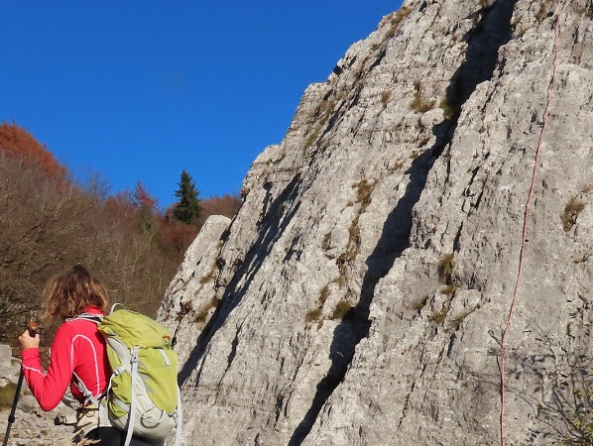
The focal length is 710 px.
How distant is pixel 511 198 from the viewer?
9.39 metres

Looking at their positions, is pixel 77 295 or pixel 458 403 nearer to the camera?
pixel 77 295

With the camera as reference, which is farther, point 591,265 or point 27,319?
point 27,319

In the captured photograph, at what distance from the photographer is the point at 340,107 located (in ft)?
46.6

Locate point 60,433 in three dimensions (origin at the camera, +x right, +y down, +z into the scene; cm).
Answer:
(-348, 315, 1049)

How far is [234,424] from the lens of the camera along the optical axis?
9.23 meters

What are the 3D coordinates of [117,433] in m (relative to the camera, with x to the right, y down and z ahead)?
(-1.19, 1.41, 4.69)

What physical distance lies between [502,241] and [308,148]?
5.88 metres

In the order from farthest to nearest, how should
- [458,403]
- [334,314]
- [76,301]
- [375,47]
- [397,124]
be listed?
[375,47], [397,124], [334,314], [458,403], [76,301]

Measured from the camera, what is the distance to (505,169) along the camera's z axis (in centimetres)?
977

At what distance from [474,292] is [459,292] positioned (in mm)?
190

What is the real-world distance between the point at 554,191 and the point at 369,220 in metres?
2.84

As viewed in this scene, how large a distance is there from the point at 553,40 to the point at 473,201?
338cm

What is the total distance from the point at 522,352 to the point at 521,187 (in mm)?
2483

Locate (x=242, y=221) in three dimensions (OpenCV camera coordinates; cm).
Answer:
(-102, 0, 1377)

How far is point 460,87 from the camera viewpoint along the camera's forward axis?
12.5m

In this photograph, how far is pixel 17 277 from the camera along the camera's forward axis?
18105 millimetres

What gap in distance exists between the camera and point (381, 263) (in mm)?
10332

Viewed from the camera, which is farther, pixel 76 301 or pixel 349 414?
pixel 349 414

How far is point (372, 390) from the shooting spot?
844 centimetres

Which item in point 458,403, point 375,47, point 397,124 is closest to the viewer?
point 458,403

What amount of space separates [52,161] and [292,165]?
33338mm

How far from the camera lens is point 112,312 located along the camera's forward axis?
498 cm
